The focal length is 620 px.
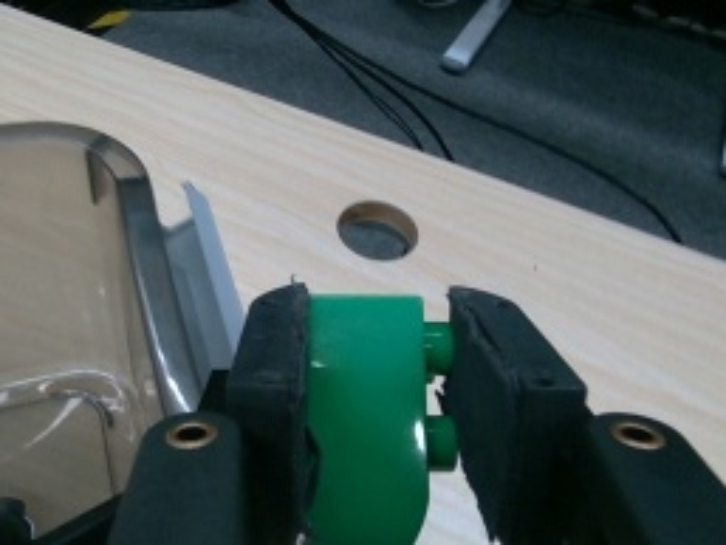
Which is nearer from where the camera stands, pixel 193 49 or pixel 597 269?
pixel 597 269

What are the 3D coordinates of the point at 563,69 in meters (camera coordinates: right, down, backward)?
(0.566, -0.578, -1.805)

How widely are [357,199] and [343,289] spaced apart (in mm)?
74

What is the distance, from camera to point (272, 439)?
73 millimetres

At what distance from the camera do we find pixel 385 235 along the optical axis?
0.392 metres

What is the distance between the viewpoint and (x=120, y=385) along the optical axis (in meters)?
0.278

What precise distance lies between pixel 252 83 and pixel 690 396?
1387 millimetres

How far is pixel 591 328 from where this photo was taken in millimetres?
353

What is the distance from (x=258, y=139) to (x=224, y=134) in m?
0.023

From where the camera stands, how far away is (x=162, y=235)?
17.8 centimetres

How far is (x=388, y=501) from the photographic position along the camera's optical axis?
0.091m

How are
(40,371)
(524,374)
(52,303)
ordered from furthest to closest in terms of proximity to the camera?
(40,371), (52,303), (524,374)

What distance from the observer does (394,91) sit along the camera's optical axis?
160.2cm

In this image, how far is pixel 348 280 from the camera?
1.132 feet

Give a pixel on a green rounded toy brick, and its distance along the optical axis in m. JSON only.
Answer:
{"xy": [371, 424], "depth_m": 0.093}

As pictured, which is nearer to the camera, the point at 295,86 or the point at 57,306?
the point at 57,306

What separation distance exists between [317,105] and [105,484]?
1.355m

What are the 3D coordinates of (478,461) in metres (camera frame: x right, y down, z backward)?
(0.016, 0.027, -0.087)
